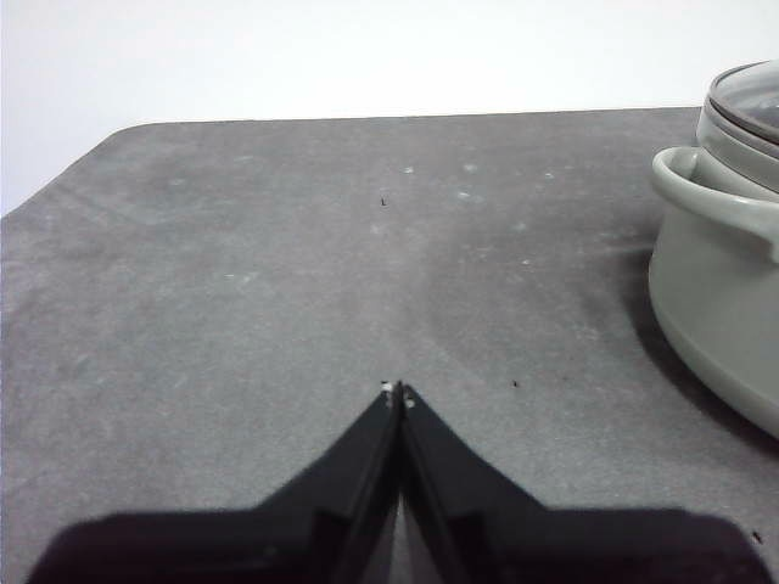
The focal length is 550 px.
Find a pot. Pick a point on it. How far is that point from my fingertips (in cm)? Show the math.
Where the fingertips would meet: at (398, 404), depth ~ 13.3 cm
Pot: at (718, 280), depth ~ 25.6 cm
Ahead = object depth - fingertip depth = 25.6 - 13.3 = 12.3 cm
Right of the fingertips ~ 14.8 cm
Down from the fingertips ~ -3.3 cm
Straight-line distance = sqrt(ahead**2 + right**2 + down**2) = sqrt(12.3**2 + 14.8**2 + (-3.3)**2) = 19.5 cm
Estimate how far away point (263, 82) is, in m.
0.729
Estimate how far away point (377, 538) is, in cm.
9.9
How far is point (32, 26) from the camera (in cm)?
68.1
